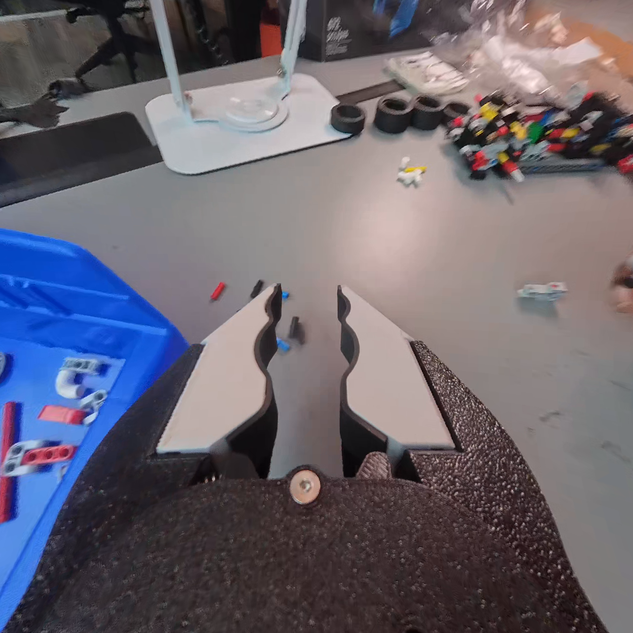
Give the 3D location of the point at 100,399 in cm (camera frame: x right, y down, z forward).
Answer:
(-13.2, 5.1, 16.3)

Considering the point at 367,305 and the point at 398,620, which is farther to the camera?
the point at 367,305

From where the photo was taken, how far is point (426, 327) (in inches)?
8.02

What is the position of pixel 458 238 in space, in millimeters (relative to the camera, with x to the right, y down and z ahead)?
(133, -73, 249)

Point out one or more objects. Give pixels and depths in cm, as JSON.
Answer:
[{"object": "small white-and-yellow assembly", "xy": [411, 173], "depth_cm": 27.7}, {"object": "blue bin", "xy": [85, 308], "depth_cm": 12.9}]

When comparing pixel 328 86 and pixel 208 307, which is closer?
pixel 208 307

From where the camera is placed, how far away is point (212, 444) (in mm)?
63

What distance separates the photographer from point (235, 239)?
236 millimetres

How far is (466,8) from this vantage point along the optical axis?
40.8cm

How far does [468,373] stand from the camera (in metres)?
0.188

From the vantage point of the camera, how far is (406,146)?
315 millimetres

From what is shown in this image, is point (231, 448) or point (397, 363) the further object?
point (397, 363)

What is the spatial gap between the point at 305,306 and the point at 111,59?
106.22 inches

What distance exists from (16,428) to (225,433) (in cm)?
18.1

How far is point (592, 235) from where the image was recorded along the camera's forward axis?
0.848ft

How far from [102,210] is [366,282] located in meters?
0.249

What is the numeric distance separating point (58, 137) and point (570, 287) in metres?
0.534

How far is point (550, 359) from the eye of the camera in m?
0.196
